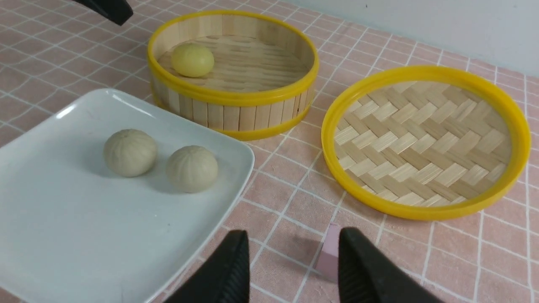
The yellow bun: how wide? (in centimeters) No need to be exact.
Approximately 5cm.
